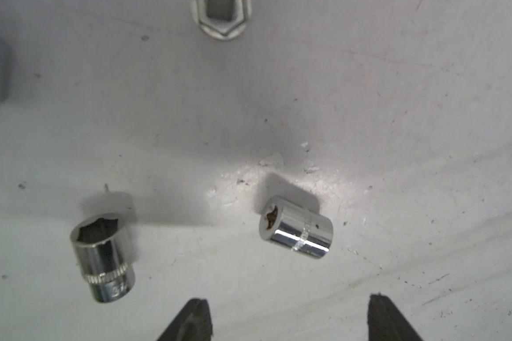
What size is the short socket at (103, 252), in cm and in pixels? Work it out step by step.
True size ≈ 2.8 cm
Endpoints: (92, 218), (119, 298)
Size in the image = √((119 - 92)² + (298 - 218)²) = 84 px
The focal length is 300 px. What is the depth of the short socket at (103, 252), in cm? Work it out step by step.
Distance from the camera = focal length · true size / size in the image = 300 · 2.8 / 84 = 10.0 cm
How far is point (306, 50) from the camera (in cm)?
9.9
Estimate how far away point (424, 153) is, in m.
0.130
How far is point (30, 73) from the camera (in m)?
0.083
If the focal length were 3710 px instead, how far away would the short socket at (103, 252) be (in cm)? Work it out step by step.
Distance from the camera = focal length · true size / size in the image = 3710 · 2.8 / 84 = 123.7 cm
